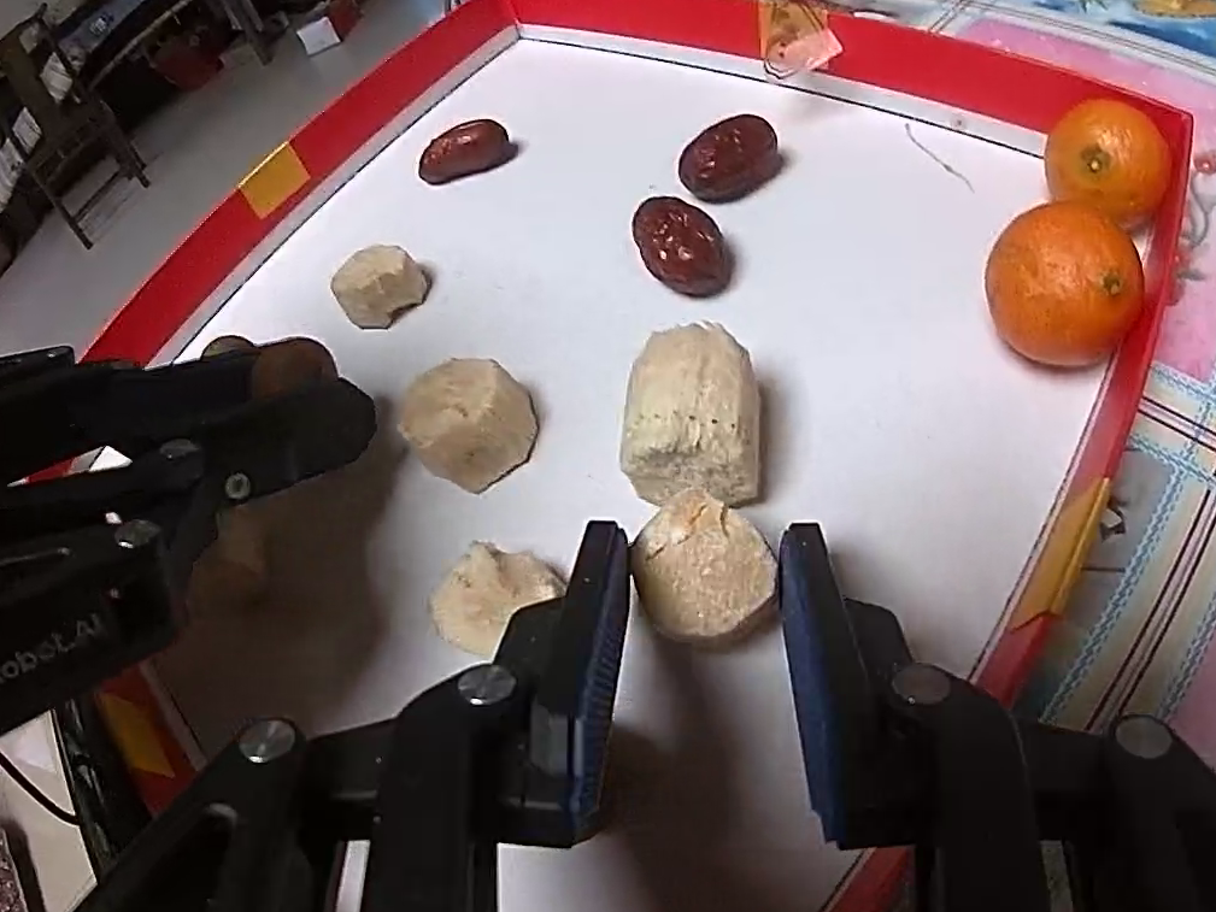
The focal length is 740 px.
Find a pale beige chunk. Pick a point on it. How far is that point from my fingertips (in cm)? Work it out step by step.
Where the fingertips would meet: pixel (709, 556), depth ≈ 12.9 cm
Pale beige chunk: pixel (706, 580), depth ≈ 11.4 cm
Ahead = object depth - fingertip depth = 11.4 - 12.9 = -1.5 cm
Right of the fingertips ≈ 0.0 cm
Down from the fingertips ≈ 0.0 cm
Straight-line distance = sqrt(ahead^2 + right^2 + down^2) = sqrt((-1.5)^2 + 0.0^2 + 0.0^2) = 1.5 cm
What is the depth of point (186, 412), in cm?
13.6
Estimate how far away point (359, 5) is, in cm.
292.4
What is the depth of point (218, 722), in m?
0.13
